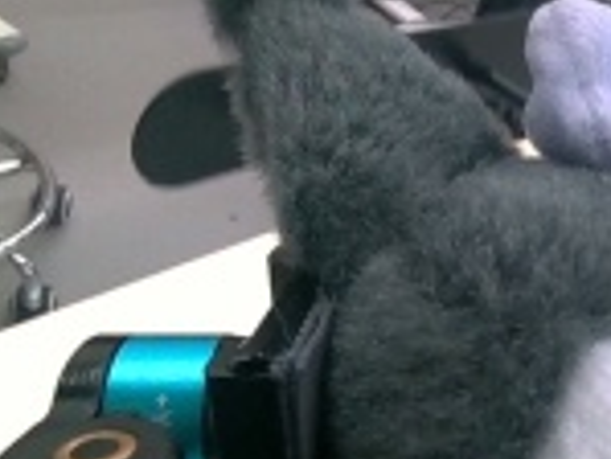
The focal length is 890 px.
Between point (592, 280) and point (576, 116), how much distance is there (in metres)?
0.022

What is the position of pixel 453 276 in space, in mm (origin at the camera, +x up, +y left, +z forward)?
(-5, -15, 89)

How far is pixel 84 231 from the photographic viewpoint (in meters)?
1.327

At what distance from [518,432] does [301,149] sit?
0.041 metres

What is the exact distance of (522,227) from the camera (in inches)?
3.49

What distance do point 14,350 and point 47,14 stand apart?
4.932 ft

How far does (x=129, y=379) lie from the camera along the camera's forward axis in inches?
3.58

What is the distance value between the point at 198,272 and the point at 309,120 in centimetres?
34.0

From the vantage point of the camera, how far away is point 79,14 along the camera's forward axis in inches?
70.94

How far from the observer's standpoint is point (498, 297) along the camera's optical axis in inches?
3.37

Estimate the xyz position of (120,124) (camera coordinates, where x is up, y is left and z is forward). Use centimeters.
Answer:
(16.6, 28.6, 154.9)

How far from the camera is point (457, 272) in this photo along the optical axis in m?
0.089

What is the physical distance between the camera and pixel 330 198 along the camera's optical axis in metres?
0.100

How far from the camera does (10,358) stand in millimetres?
366

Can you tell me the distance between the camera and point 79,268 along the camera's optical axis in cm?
126.8

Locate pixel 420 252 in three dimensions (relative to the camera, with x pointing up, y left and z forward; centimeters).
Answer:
(-0.2, -1.2, 9.3)
